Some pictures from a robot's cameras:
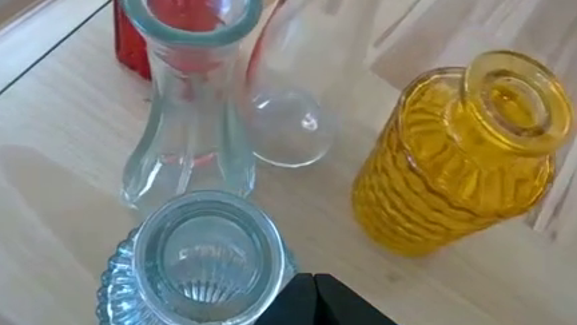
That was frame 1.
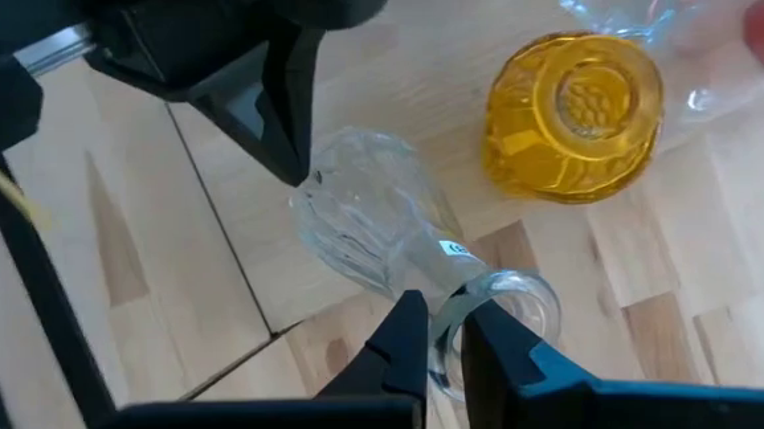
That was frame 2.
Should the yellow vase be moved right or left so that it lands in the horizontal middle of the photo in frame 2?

left

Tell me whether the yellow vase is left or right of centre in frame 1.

right

